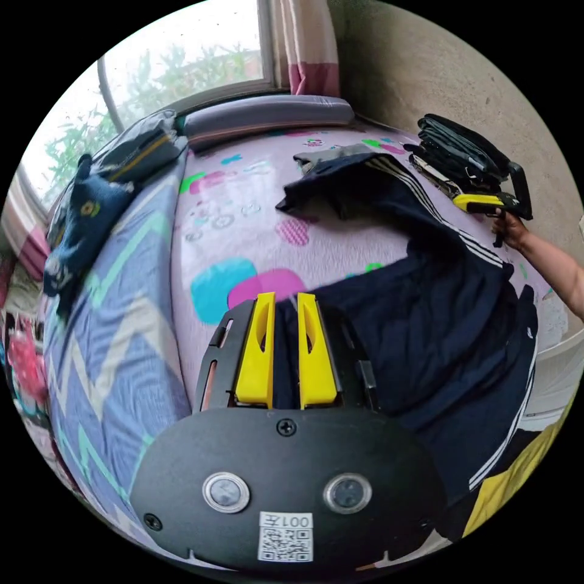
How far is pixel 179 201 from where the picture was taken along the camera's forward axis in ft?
1.554

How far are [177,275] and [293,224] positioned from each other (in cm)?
30.1

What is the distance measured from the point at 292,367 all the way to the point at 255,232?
0.307 m

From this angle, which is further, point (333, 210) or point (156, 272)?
point (333, 210)

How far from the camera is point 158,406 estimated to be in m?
0.191

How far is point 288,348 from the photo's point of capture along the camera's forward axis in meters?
0.265

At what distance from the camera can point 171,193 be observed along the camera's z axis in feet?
1.418

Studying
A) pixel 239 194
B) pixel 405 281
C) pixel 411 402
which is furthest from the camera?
pixel 239 194

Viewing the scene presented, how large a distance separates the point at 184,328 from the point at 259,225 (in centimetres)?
28.7

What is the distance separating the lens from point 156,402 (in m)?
0.192

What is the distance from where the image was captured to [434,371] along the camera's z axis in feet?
0.742

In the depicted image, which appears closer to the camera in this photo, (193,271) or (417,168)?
(193,271)

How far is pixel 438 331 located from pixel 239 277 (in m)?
0.417

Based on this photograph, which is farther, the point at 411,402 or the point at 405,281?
the point at 405,281

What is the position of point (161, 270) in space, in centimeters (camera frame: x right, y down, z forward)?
(-29.4, -5.7, 30.7)

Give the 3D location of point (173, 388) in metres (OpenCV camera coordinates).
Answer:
(-0.205, 0.154, 0.219)

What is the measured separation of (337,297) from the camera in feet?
0.960

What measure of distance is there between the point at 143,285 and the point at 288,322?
0.310 meters

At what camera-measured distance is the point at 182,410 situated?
21.2 cm

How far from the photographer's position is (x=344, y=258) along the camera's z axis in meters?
0.344

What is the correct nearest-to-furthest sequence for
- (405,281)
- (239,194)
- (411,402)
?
(411,402) < (405,281) < (239,194)

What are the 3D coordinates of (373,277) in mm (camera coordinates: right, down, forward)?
(149, -37, 307)

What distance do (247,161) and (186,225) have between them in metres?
0.399
